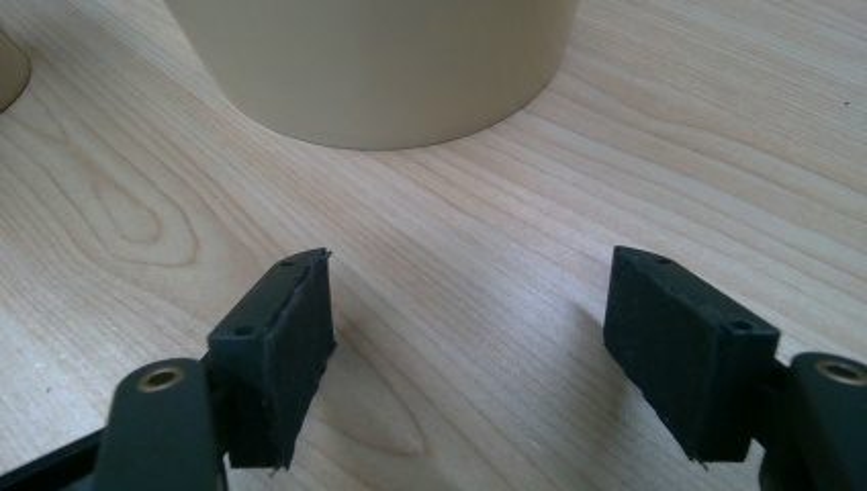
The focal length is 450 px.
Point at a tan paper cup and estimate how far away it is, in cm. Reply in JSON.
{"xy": [356, 74], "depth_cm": 11.1}
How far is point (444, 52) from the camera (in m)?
0.110
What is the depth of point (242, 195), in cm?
12.7
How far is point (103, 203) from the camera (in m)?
0.125
